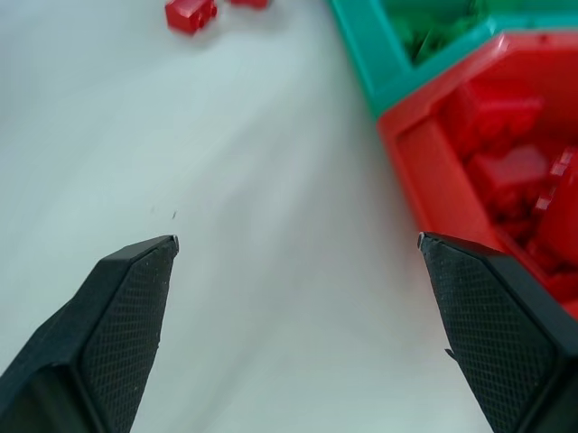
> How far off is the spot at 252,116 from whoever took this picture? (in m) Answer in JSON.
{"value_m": 0.229}
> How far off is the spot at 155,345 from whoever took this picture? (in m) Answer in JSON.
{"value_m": 0.085}
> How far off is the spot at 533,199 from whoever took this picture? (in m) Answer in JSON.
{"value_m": 0.159}
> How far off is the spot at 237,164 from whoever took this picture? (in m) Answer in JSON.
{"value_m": 0.211}
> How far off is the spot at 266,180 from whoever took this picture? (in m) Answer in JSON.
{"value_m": 0.208}
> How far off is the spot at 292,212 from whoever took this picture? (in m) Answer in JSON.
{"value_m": 0.198}
